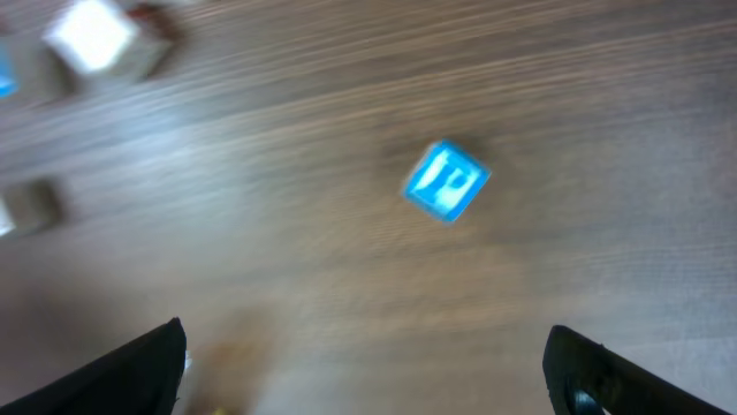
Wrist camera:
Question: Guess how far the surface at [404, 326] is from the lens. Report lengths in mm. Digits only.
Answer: 235

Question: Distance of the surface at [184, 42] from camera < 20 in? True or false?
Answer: True.

